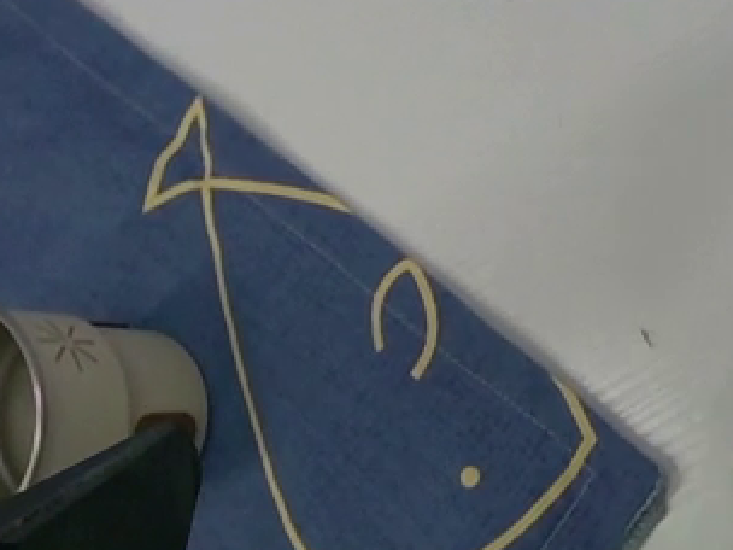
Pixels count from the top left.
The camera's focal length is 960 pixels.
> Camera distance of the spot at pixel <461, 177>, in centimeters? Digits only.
32.0
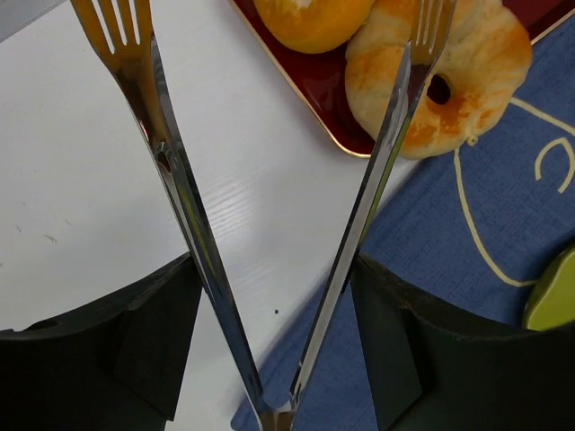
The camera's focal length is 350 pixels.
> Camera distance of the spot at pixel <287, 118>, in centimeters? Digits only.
25.2
